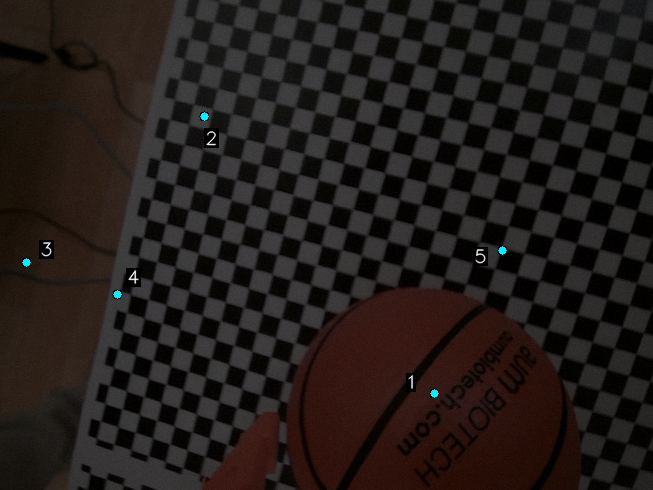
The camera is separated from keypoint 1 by 0.057 meters.
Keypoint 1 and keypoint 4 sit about 0.111 meters from each other.
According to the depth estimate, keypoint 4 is 0.123 meters from the camera.
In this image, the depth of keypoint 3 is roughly 0.684 meters.
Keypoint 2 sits 0.117 meters from the camera.
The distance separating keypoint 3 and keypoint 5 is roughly 0.857 meters.
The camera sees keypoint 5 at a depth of 0.108 meters.
